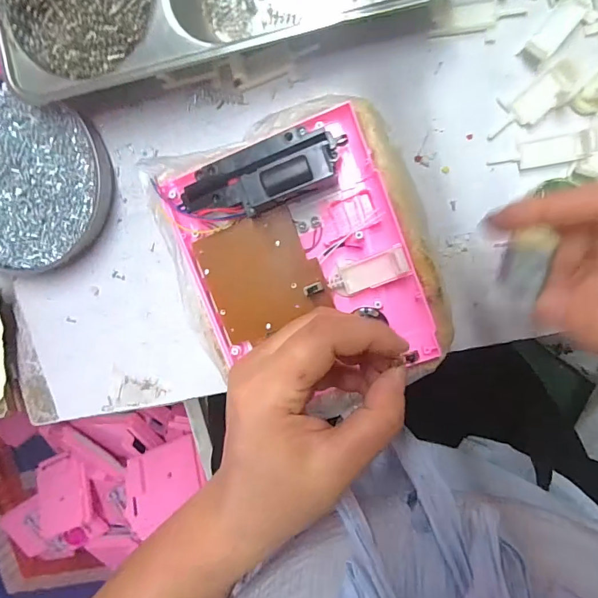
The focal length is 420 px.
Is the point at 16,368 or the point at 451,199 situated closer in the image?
the point at 451,199

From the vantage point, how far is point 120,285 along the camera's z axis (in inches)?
12.95

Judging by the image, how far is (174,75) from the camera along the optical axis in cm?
29.5

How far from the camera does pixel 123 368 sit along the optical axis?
33.9 cm

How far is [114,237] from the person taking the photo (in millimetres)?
325

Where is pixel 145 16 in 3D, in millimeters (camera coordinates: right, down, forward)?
(-94, -173, 260)

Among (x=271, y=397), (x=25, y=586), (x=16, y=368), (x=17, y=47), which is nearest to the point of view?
(x=271, y=397)

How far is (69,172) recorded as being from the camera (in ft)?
1.021

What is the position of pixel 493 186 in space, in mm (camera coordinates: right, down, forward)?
(130, -75, 283)

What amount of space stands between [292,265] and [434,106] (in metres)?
0.144

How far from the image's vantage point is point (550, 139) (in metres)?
0.271

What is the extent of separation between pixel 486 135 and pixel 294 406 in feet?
0.723

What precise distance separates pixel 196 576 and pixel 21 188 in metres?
0.292

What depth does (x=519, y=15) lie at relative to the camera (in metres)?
0.265

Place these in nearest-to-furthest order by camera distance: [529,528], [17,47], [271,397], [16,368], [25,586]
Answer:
[271,397] → [529,528] → [17,47] → [16,368] → [25,586]

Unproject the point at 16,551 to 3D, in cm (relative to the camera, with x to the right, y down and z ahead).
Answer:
(-73.0, 65.4, 109.4)

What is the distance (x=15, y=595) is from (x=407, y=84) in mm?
1443

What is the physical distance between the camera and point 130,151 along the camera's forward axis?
312 millimetres

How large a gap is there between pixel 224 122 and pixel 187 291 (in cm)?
12.5

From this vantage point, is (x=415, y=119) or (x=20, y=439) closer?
(x=415, y=119)

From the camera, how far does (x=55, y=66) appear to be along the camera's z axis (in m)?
0.271

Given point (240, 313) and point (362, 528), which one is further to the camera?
point (240, 313)

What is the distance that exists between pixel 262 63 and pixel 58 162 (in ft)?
0.540
